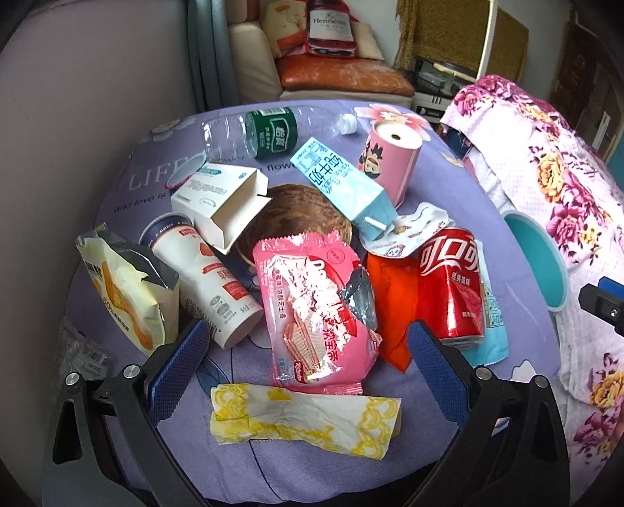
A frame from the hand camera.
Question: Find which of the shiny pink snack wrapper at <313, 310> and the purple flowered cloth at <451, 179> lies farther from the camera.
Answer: the purple flowered cloth

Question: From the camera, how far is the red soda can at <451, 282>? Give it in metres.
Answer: 0.156 metres

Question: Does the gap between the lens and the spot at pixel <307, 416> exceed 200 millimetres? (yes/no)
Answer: no

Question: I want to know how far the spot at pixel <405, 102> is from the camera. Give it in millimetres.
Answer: 942 millimetres

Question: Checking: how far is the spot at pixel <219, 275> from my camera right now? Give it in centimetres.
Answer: 16.3 centimetres

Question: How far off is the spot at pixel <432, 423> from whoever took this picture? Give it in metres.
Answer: 0.145 metres

